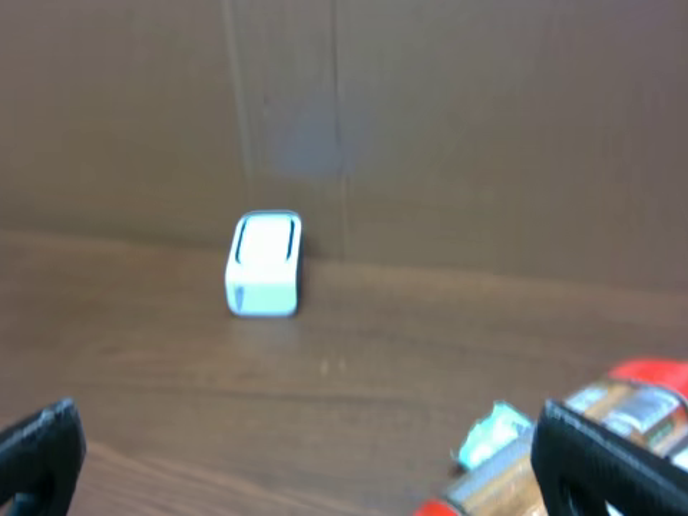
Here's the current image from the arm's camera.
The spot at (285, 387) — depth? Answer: 485 mm
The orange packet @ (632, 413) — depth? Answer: 352 mm
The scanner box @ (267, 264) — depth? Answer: 577 mm
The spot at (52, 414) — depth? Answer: 81 mm
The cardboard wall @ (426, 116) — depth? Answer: 583 mm
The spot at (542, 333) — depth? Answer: 550 mm
